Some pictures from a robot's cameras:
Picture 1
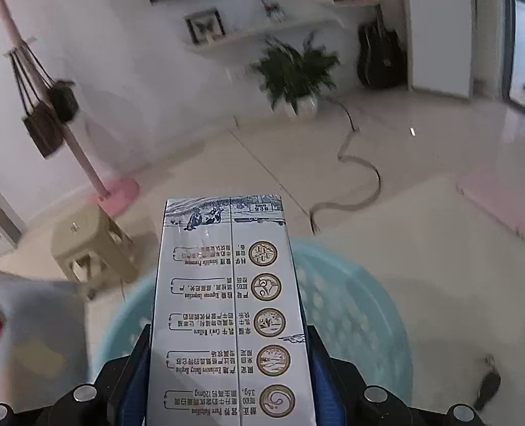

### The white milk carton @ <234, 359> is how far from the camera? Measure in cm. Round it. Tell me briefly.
Close to 9 cm.

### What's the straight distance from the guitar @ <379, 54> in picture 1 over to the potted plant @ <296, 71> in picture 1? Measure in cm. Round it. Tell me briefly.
About 78 cm, straight-line.

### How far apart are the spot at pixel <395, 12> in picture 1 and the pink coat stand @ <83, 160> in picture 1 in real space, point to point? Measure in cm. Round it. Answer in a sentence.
I'd say 217 cm.

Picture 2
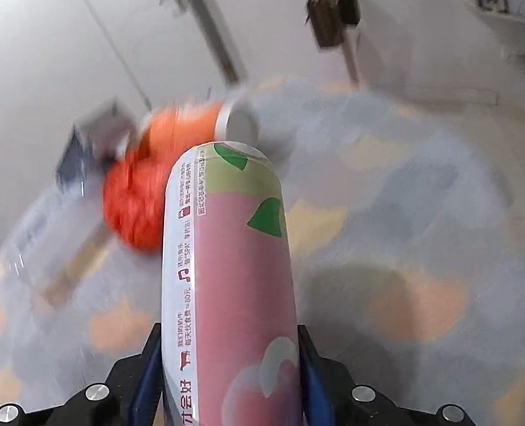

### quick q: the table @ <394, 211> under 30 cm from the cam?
yes

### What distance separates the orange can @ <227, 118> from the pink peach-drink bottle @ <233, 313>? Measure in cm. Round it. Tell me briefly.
Looks like 19 cm.

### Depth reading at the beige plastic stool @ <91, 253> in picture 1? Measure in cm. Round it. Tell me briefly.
Close to 100 cm.

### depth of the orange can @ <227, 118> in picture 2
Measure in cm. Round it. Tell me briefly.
About 24 cm.

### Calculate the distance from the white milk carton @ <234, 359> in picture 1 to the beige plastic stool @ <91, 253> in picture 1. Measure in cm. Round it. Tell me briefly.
About 110 cm, straight-line.

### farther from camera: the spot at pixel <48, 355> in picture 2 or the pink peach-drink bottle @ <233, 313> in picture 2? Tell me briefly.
Looks like the spot at pixel <48, 355> in picture 2.

